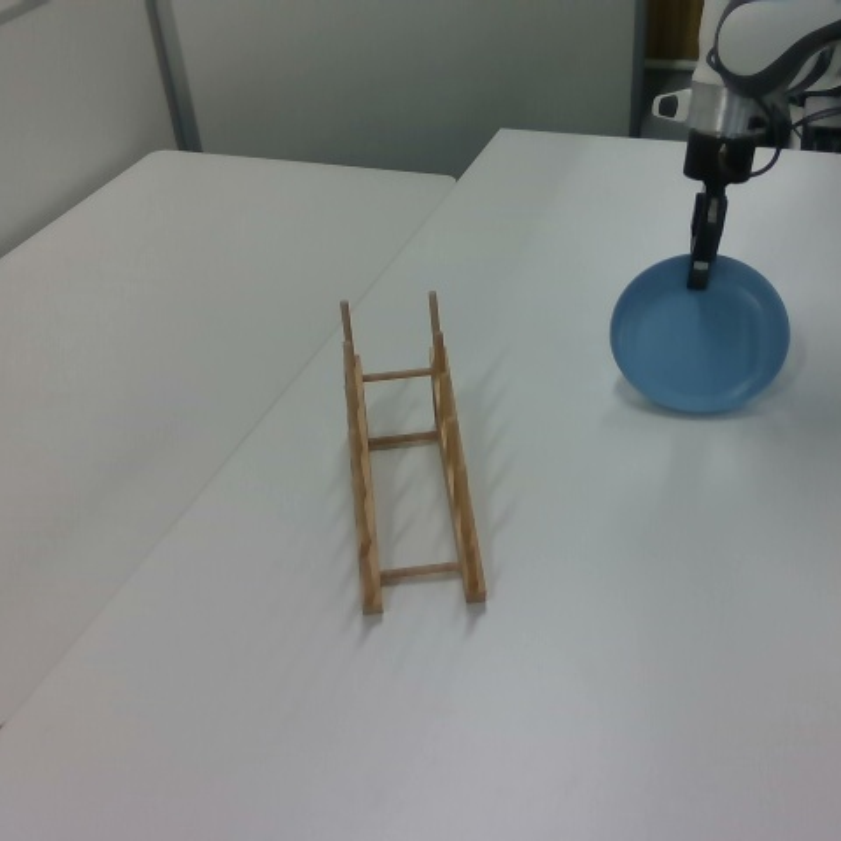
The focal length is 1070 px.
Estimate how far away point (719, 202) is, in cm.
119.2
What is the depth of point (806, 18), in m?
0.979
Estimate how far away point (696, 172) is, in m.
1.194
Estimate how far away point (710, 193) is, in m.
1.191
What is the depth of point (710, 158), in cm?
117.9
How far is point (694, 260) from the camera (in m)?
1.249
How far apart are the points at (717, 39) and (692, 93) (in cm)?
13.4
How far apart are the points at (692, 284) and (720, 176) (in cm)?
13.3
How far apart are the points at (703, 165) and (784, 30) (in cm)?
21.1
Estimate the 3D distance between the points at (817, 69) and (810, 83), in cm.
2.0
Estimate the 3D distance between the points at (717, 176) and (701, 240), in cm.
7.2
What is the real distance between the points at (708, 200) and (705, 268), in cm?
8.7
